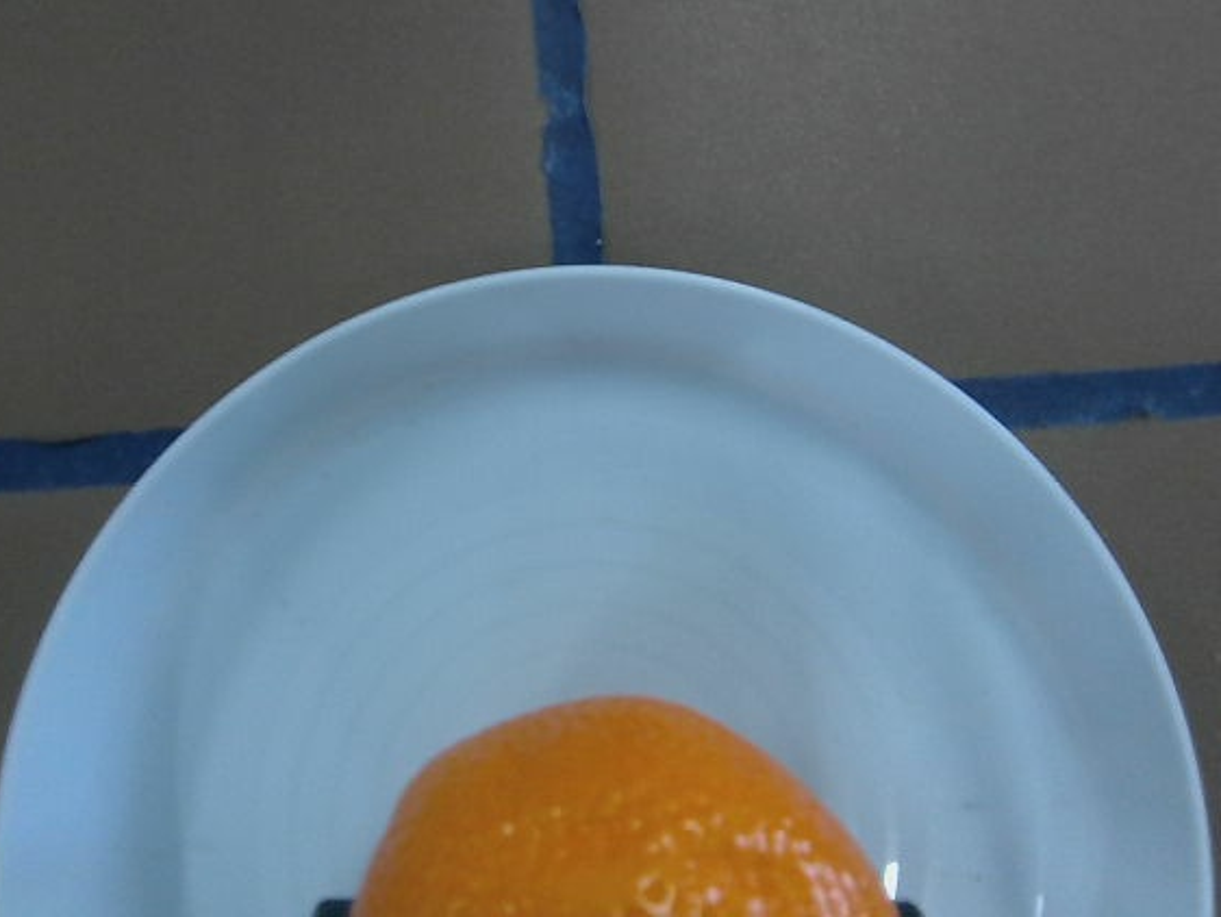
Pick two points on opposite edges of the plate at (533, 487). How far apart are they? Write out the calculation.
True size ≈ 18.5 cm
Opposite edges: (66, 592), (1130, 592)
Size in pixels = 1130 - 66 = 1064 px
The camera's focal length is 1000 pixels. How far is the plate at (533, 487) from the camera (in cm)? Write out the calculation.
Depth = focal length * true size / size in pixels = 1000 * 18.5 / 1064 = 17.4 cm
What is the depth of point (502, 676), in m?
0.187
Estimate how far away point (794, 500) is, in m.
0.188
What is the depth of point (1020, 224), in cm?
19.9
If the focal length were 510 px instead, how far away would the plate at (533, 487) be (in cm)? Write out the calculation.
Depth = focal length * true size / size in pixels = 510 * 18.5 / 1064 = 8.9 cm
